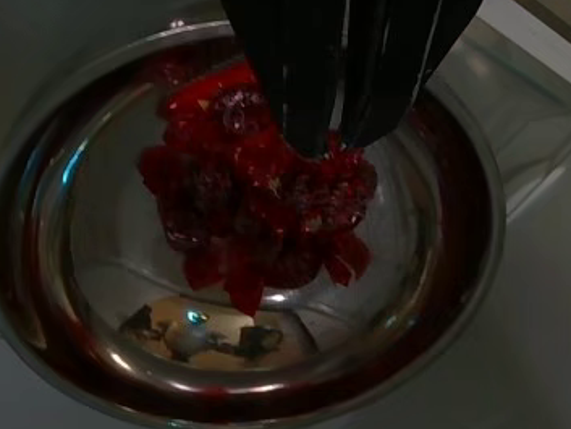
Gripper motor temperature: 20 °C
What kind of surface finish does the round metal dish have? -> shiny and reflective
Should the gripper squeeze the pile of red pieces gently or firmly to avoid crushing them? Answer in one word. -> gently
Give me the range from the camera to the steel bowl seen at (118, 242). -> ~241 millimeters.
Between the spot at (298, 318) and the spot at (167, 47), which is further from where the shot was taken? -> The spot at (298, 318).
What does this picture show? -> A dark gripper reaches over a shiny round metal bowl holding a pile of glossy red pieces.
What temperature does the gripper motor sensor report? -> 20 °C
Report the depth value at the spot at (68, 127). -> ~191 millimeters.
